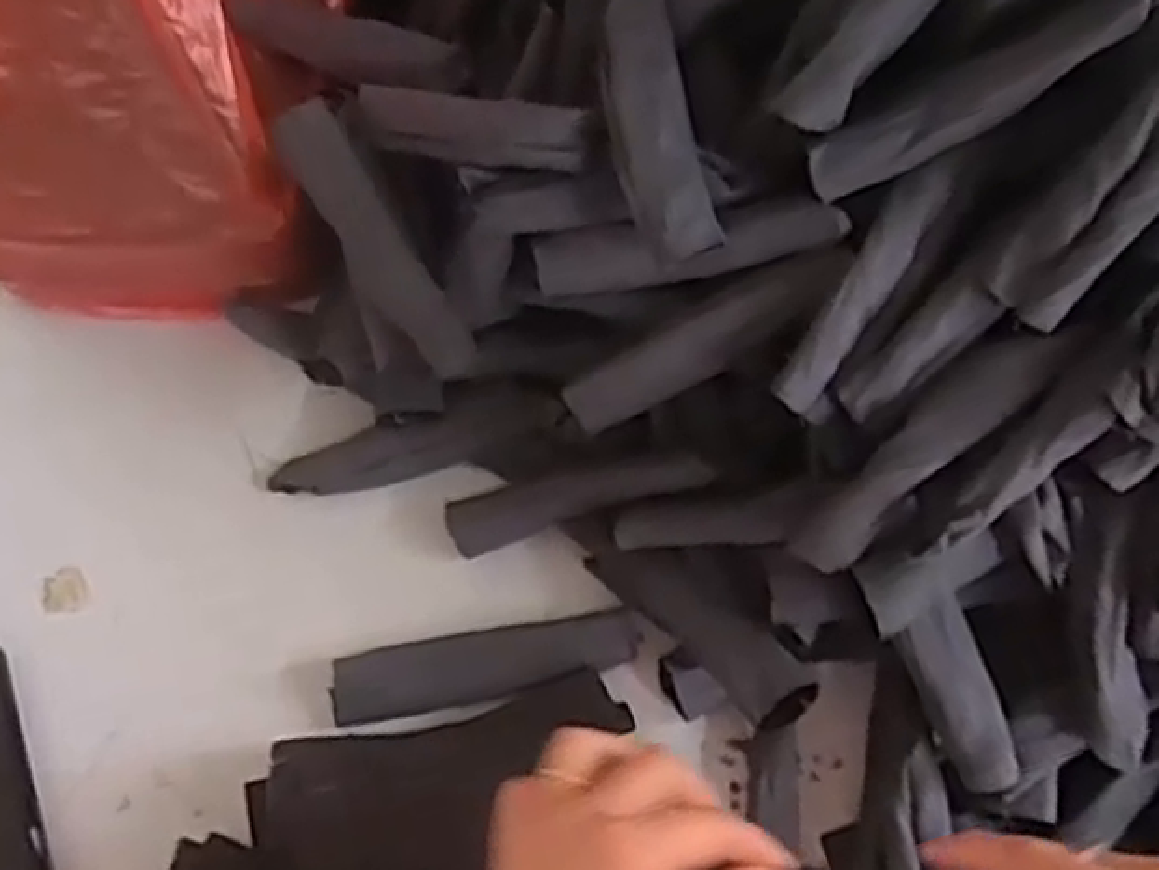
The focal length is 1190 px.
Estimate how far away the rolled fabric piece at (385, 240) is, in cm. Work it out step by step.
Edges: (289, 111), (456, 377)
True size ≈ 15.2 cm
Size in pixels = √((456 − 289)² + (377 − 111)²) = 314 px
Distance from the camera = focal length × true size / size in pixels = 1190 × 15.2 / 314 = 57.6 cm
